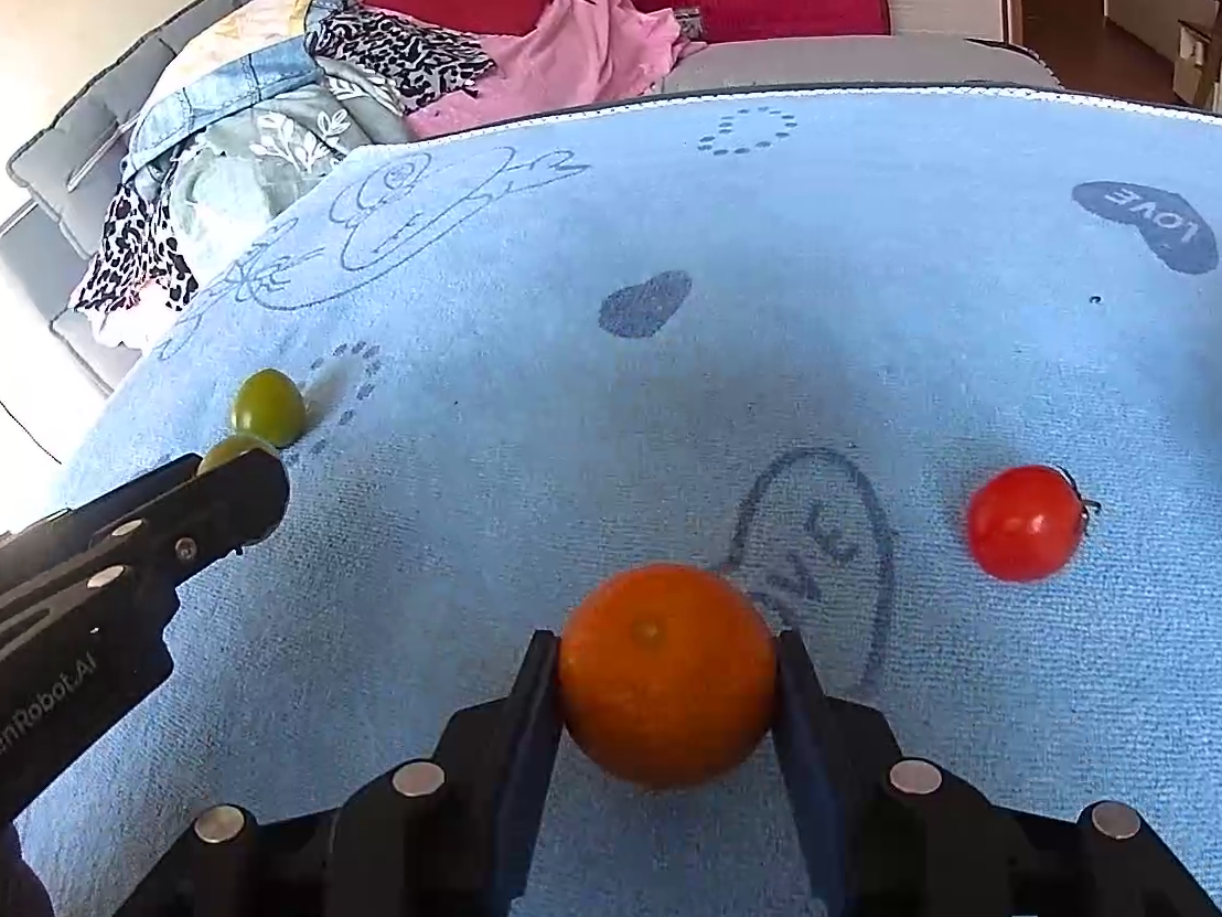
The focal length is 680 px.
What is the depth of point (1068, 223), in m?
0.221
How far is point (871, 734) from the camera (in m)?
0.088
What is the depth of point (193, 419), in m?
0.260
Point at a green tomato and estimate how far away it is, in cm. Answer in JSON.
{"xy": [267, 408], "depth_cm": 21.7}
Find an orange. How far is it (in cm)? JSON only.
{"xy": [665, 657], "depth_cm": 10.2}
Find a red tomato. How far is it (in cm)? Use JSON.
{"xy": [1027, 518], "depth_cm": 12.8}
